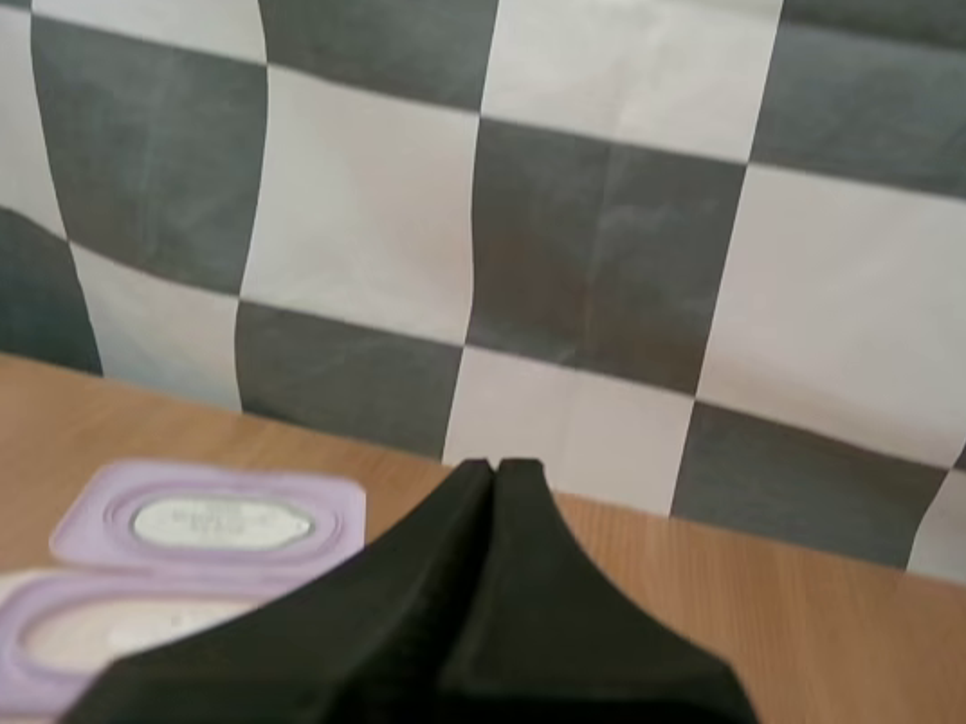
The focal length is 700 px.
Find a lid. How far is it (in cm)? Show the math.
Position in the image: (148, 515)
Edge pixels: (71, 509), (362, 534)
Span in pixels = √((362 - 71)² + (534 - 509)²) = 292 px
True span ≈ 11.1 cm
Distance from the camera = focal length × true span / span in pixels = 700 × 11.1 / 292 = 26.6 cm
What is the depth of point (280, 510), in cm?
29.7
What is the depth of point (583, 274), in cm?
42.9
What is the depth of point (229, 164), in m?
0.458
